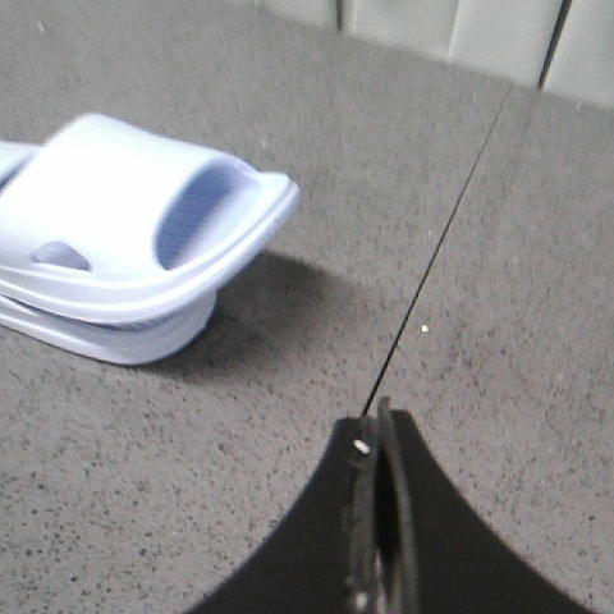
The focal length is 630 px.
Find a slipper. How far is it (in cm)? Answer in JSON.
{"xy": [104, 233], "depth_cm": 28.2}
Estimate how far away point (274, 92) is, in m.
0.537
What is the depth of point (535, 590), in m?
0.063
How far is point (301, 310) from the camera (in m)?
0.374
